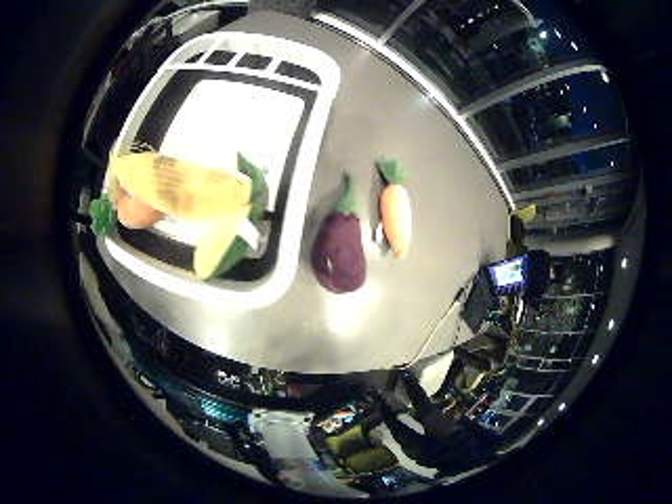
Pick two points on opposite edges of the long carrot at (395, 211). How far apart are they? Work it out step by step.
Actual size ~ 21.4 cm
Opposite edges: (391, 161), (399, 257)
Size in pixels = sqrt((399 - 391)**2 + (257 - 161)**2) = 96 px
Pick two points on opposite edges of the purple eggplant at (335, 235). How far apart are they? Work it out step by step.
Actual size ~ 6.6 cm
Opposite edges: (319, 238), (360, 232)
Size in pixels = sqrt((360 - 319)**2 + (238 - 232)**2) = 41 px
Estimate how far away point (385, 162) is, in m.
0.358
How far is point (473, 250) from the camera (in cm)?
56.8
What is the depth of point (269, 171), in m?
0.236
